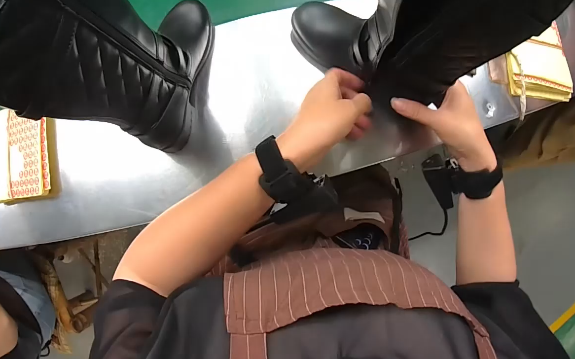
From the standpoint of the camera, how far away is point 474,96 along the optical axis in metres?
0.38

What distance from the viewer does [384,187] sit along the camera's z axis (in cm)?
53.4

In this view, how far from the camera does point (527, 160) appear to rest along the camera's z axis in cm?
79.0

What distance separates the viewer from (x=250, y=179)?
276 millimetres

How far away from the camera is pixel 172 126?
1.050ft

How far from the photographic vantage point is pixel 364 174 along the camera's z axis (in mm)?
529

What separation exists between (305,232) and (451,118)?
23.3 cm

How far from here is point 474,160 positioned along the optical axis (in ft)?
0.94

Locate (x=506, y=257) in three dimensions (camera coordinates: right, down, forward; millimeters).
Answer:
(279, 112, 307)

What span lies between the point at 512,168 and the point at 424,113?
34.14 inches

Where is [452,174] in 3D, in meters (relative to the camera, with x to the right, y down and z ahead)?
(0.196, -0.001, 0.323)

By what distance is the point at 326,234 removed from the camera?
15.81 inches

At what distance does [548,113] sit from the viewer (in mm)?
634

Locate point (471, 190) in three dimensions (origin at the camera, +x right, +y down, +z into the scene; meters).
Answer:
(0.213, 0.019, 0.307)
